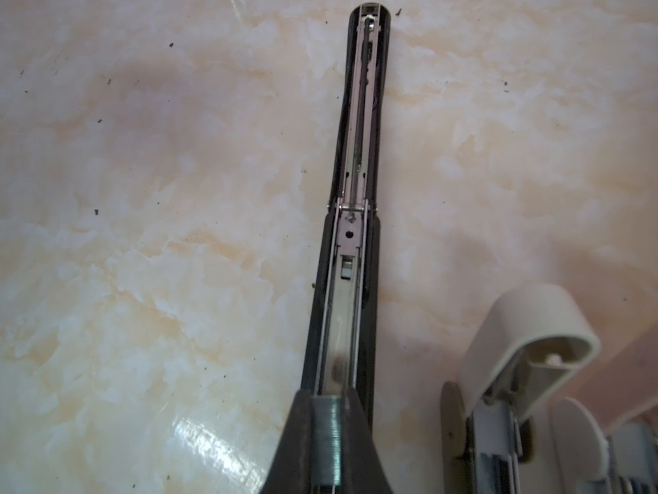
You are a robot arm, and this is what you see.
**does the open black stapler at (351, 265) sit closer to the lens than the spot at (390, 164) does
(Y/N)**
Y.

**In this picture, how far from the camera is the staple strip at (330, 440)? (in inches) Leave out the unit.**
3.0

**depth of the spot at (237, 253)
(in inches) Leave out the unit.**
6.5

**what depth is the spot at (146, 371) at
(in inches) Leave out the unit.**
5.8

